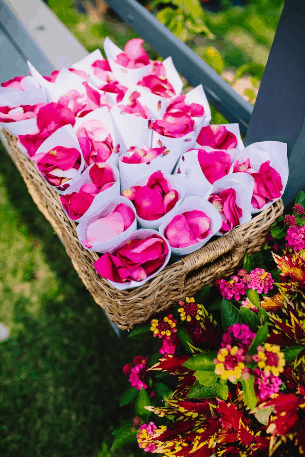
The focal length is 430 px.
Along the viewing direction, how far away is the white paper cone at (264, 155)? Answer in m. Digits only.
0.548
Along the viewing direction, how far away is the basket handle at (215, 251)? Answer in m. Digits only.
0.501
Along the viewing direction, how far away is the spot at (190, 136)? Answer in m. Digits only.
0.548
